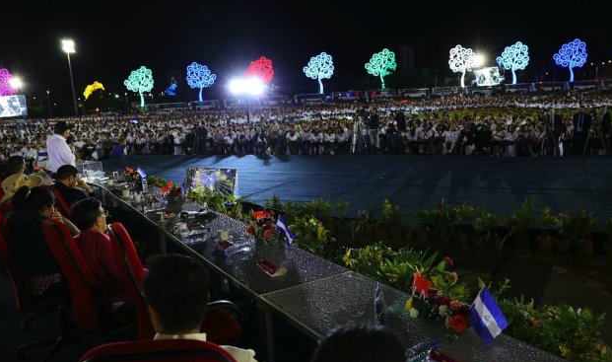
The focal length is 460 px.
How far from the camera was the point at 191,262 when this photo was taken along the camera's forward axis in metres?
1.83

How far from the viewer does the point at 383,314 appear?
262 cm

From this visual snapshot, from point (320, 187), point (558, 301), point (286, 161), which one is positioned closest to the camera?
point (558, 301)

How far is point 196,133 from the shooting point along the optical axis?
1990 centimetres

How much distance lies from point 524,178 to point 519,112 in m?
17.0

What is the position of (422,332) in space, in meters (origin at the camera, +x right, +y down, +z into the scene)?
(0.63, 0.81, 2.46)

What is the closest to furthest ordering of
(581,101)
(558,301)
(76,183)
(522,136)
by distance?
(558,301)
(76,183)
(522,136)
(581,101)

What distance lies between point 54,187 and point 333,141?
1131 cm

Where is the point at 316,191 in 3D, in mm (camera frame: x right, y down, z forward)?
(242, 233, 9995)

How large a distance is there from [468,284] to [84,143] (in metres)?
18.6

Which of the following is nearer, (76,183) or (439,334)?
(439,334)

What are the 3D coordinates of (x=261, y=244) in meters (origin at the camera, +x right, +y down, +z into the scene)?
(-0.41, 0.59, 4.33)

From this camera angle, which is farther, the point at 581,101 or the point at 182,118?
the point at 182,118

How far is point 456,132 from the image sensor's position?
14.0 m

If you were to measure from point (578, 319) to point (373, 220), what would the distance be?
4.41m

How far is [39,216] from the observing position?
4.03 m

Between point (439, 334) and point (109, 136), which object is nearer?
point (439, 334)

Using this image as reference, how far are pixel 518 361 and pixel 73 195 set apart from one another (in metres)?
5.48

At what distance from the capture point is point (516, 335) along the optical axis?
2.72 meters

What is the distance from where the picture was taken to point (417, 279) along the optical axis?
269cm

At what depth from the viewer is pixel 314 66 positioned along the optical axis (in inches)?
2457

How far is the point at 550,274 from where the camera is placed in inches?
211

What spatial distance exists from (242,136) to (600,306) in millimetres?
15526
